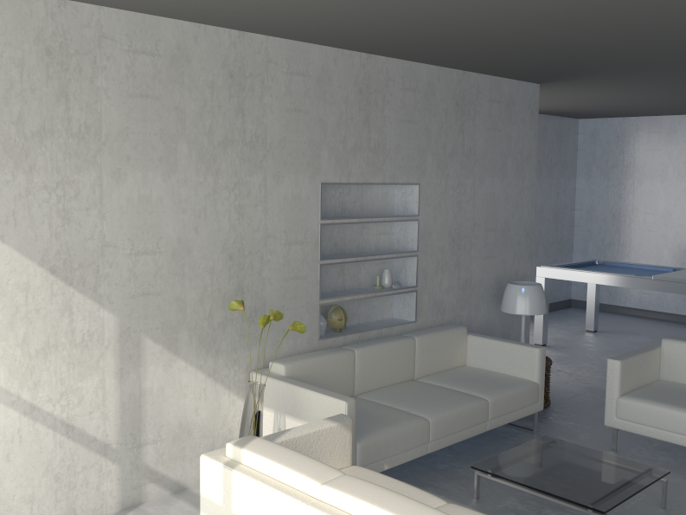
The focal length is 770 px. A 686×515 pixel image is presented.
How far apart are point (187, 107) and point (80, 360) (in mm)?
1384

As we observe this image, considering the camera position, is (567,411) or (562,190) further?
(562,190)

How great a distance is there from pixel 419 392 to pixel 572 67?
250 cm

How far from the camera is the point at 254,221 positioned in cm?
440

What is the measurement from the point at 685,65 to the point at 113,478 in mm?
4367

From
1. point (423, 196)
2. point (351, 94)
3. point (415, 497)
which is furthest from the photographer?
point (423, 196)

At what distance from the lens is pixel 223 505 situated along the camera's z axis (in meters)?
3.03

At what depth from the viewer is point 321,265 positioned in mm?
4779

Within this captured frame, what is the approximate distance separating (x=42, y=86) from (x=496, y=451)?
3354 mm

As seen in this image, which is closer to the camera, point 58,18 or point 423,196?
point 58,18

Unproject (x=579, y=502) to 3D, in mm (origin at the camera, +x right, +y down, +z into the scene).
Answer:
(1129, 1170, 3646)

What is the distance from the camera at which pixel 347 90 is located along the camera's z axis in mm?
4805

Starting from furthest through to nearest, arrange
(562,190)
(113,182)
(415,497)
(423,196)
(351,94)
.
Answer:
(562,190), (423,196), (351,94), (113,182), (415,497)

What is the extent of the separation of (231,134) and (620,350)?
202 inches

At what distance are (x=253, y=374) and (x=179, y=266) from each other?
79cm

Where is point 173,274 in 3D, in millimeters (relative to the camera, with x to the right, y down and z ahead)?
(-890, 90, 4063)

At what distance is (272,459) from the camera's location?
9.59ft

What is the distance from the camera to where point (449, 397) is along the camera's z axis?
4687 millimetres

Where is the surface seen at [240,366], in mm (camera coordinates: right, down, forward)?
(-588, 624, 4422)

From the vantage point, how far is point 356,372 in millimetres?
4755

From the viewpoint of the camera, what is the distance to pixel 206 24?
4058 millimetres

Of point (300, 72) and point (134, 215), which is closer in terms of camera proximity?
point (134, 215)

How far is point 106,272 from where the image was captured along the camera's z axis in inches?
150
